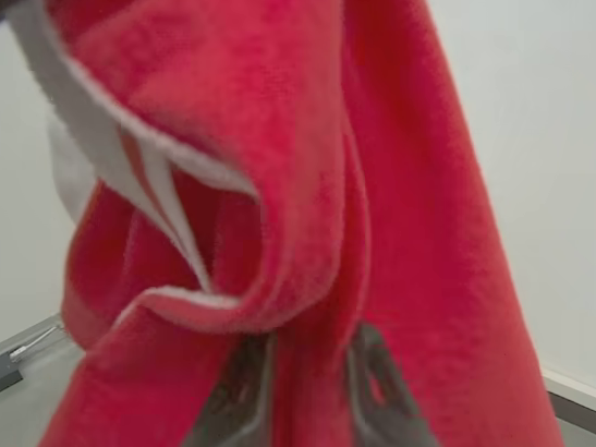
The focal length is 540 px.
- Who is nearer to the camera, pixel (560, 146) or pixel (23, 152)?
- pixel (560, 146)
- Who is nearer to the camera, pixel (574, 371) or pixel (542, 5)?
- pixel (542, 5)
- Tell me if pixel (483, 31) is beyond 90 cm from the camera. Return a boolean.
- false
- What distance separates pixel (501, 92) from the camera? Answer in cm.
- 59.6 cm
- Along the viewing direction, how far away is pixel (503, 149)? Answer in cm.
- 61.5 cm
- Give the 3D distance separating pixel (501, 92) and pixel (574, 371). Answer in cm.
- 35.3 cm
